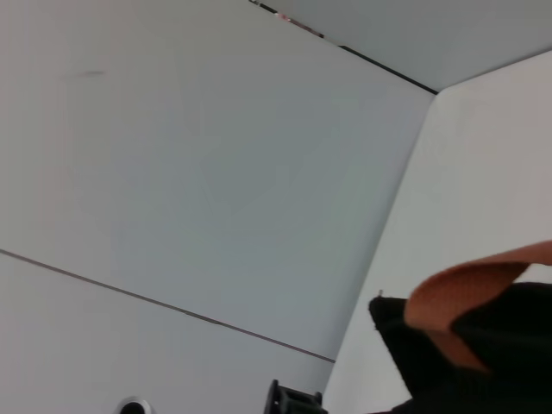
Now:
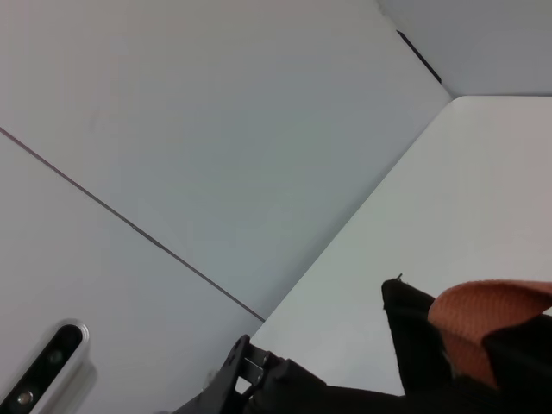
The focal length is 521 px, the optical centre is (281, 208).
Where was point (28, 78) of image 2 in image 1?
[54, 215]
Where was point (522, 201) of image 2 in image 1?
[522, 170]
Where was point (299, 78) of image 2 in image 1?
[287, 129]
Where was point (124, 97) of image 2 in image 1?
[140, 201]
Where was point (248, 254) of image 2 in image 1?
[297, 303]
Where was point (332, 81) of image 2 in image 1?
[318, 121]
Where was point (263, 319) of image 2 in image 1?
[333, 360]
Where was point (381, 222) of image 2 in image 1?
[408, 232]
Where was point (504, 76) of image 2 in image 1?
[472, 60]
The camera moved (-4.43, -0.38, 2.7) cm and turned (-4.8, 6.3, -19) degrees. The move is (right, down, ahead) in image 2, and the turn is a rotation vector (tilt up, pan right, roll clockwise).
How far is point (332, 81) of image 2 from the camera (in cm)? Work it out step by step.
Match in image 1: (318, 121)
Lens distortion: small
Without the rotation = (318, 121) rotated by (4.8, -6.3, 19) degrees = (296, 84)
Disparity in x = 296 − 332 = -36 px
Pixels from centre = 296 − 281 = 15 px
Depth = (focal length × move right − pixels from centre × move ahead) / disparity = (521 × (-4.43) − 15 × 2.7) / (-36) = (-2308.03 − 40.5) / (-36) = -2348.53 / (-36) = 65.2 cm
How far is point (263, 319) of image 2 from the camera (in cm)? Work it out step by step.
Match in image 1: (333, 360)
Lens distortion: small
Without the rotation = (333, 360) rotated by (4.8, -6.3, 19) degrees = (232, 313)
Disparity in x = 232 − 263 = -31 px
Pixels from centre = 232 − 281 = -49 px
Depth = (focal length × move right − pixels from centre × move ahead) / disparity = (521 × (-4.43) − (-49) × 2.7) / (-31) = (-2308.03 − (-132.3)) / (-31) = -2175.73 / (-31) = 70.2 cm
